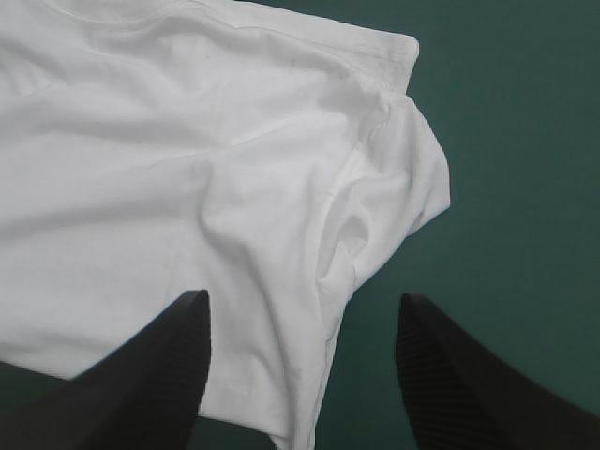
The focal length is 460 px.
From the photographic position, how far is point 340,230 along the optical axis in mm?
351

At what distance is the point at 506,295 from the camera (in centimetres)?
34.2

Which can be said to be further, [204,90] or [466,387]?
[204,90]

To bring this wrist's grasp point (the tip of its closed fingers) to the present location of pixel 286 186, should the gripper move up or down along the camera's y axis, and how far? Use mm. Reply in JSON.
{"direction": "up", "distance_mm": 46}

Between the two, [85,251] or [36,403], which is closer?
[36,403]

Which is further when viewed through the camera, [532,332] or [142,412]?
[532,332]

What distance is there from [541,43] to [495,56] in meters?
0.04

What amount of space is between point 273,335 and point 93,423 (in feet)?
0.95

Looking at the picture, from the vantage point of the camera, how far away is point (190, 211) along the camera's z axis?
0.37 m

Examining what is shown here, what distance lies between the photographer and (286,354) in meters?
0.34

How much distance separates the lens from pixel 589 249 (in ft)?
1.13

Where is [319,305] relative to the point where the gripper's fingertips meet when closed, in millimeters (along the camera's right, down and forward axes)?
(14, 43, 220)

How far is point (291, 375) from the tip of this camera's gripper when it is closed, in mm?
235

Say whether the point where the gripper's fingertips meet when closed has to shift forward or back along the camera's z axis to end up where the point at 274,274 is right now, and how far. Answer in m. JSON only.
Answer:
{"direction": "forward", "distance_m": 0.225}

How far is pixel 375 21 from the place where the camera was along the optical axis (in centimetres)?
38.6

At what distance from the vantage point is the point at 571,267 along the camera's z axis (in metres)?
0.34

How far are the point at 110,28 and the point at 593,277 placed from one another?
16.92 inches

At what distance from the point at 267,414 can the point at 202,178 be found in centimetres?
18.4

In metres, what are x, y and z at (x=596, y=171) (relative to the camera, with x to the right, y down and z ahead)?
(0.224, -0.024, 0.352)

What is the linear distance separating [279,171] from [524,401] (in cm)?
29.9

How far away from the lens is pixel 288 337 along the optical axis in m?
0.34

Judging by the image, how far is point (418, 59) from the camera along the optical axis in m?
0.38

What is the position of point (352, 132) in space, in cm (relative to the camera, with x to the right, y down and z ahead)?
(4.2, -5.6, 36.8)

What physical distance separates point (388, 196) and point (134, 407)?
0.30 m

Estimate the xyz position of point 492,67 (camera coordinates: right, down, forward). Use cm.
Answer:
(15.4, -10.8, 37.2)
